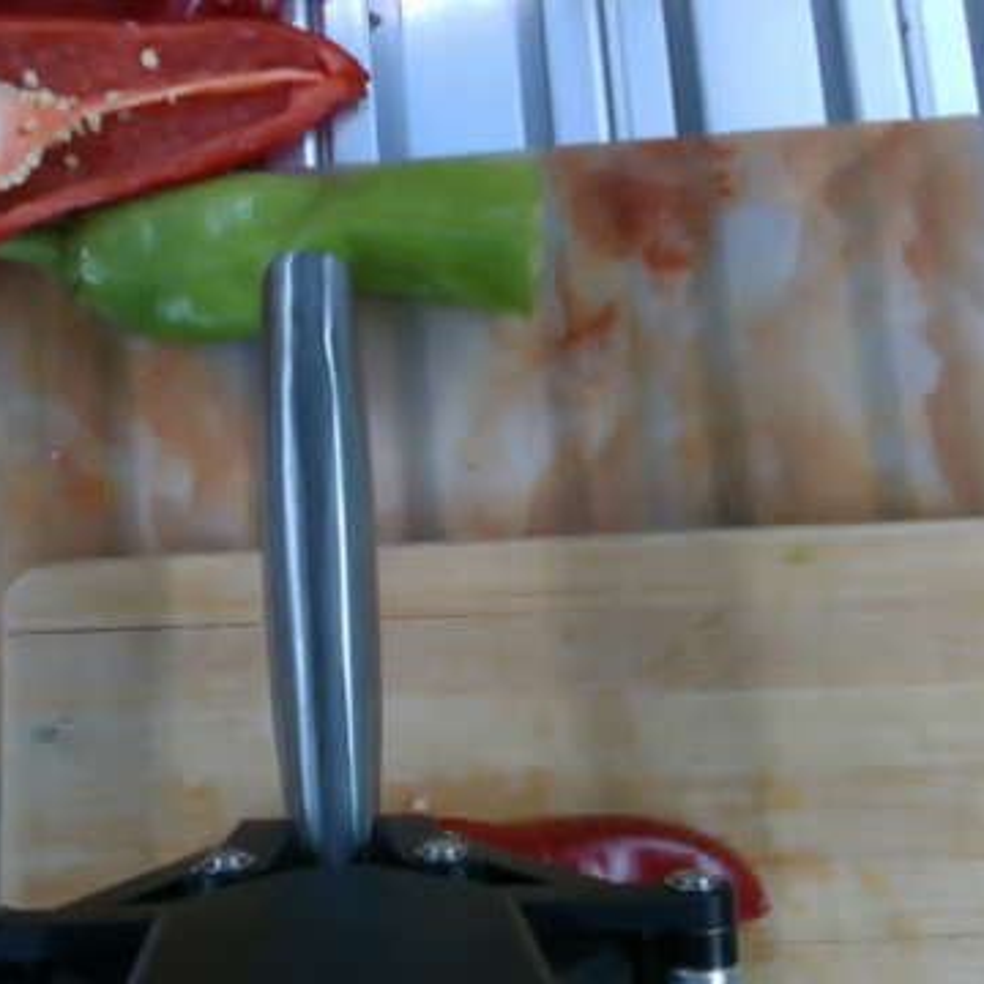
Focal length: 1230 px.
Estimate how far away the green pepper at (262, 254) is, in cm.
30.9
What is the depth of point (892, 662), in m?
0.296
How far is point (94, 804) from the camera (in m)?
0.304
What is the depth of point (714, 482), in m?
0.321
